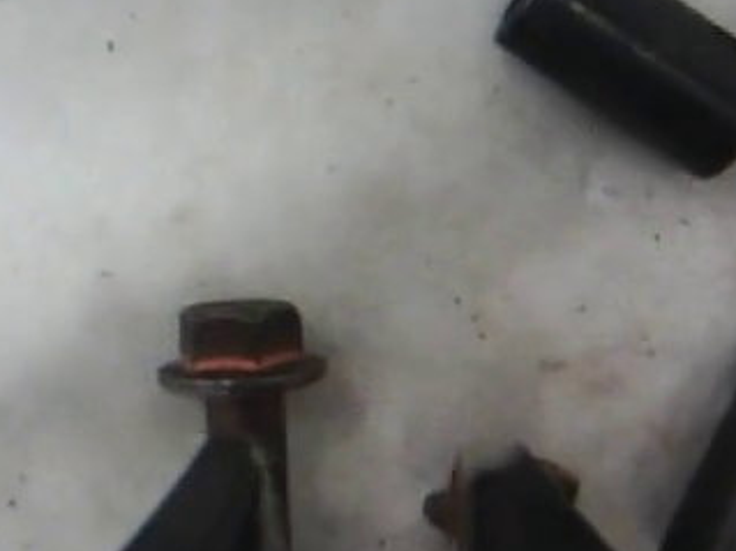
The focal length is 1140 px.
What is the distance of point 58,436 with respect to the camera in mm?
144

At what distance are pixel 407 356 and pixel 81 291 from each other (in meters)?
0.043

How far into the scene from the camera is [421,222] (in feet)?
0.493

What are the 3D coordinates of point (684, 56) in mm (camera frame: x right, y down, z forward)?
(39, -27, 139)

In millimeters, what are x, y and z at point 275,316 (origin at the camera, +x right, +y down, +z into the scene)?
(-11, 5, 138)

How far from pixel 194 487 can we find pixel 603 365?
7.0 cm

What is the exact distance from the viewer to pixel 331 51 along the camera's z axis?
0.486 feet

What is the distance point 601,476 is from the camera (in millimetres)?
154

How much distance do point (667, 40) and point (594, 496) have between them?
60mm

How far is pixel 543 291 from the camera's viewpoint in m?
0.153

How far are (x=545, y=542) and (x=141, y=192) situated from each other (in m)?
0.074

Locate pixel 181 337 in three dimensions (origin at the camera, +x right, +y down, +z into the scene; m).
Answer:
(-0.023, 0.008, 0.142)

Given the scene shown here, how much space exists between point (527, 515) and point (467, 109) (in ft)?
0.220

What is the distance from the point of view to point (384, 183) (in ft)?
0.490

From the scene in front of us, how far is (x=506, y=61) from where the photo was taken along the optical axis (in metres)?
0.151

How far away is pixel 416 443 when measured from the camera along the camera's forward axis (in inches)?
5.93

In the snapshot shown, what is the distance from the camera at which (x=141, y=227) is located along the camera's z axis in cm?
14.5
